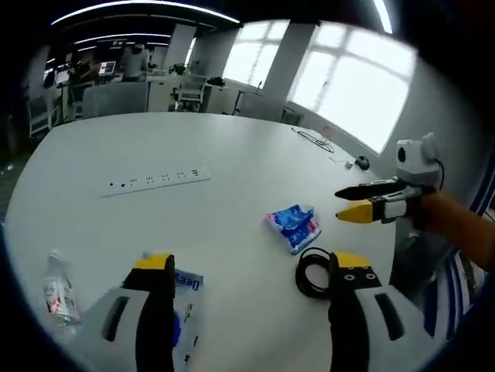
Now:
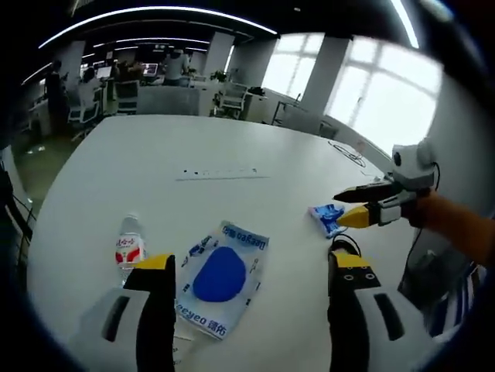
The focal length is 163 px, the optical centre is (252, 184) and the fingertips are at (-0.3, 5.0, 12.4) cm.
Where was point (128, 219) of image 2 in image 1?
[51, 258]
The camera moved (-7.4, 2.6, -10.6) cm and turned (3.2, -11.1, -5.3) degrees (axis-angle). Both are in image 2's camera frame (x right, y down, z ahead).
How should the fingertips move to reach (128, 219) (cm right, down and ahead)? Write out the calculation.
In image 1: (51, 258)
Lens distortion: too large to triangulate
Depth by eye ≈ 22.0 cm
Right of the camera ≈ -21.8 cm
Down from the camera ≈ 6.2 cm
From the fingertips = (right, down, depth) − fingertips = (-21.8, 6.2, 22.0) − (-0.3, 5.0, 12.4) = (-21.5, 1.2, 9.6) cm
Between the fingers? no
